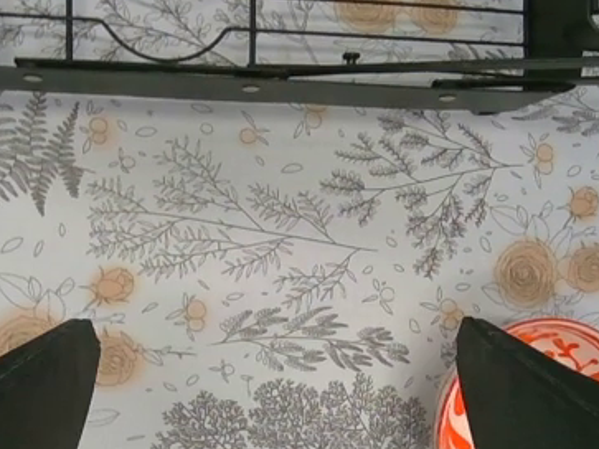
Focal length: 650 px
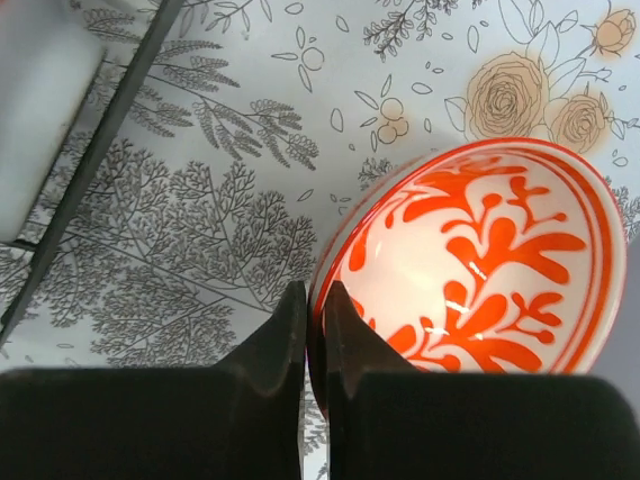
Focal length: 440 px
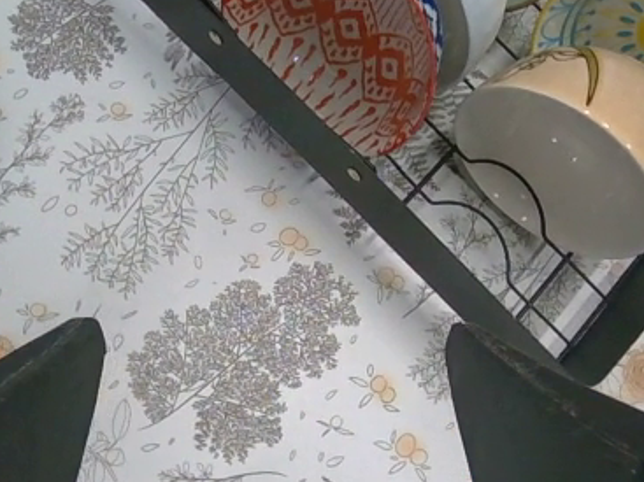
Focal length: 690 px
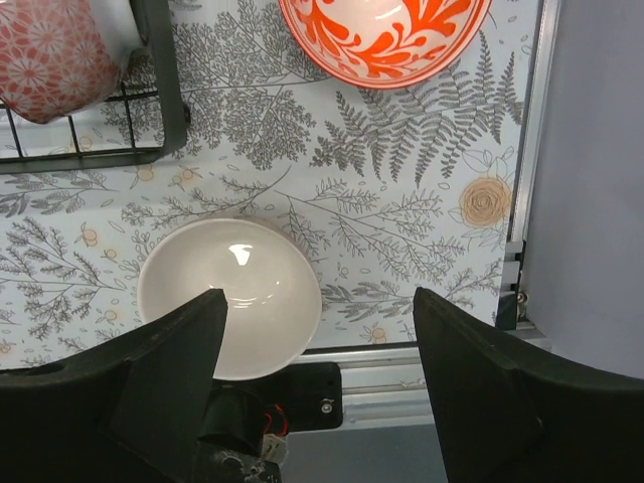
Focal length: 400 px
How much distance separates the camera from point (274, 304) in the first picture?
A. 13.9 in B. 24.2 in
A
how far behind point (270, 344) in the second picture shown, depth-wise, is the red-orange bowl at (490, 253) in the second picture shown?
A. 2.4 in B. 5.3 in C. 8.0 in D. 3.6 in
D
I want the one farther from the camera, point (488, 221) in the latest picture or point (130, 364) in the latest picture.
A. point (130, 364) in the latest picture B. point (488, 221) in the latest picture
B
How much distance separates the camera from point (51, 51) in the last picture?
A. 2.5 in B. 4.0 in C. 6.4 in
C
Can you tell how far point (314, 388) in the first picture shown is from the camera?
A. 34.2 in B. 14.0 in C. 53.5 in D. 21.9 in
B
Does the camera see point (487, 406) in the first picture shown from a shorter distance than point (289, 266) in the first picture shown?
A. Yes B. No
A
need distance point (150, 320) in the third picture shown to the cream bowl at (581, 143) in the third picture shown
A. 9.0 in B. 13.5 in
A
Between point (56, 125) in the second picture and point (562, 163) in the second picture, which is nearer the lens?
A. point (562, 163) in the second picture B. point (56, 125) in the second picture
B
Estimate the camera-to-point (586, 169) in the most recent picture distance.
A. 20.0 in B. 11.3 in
B
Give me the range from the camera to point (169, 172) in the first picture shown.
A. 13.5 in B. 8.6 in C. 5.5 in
A
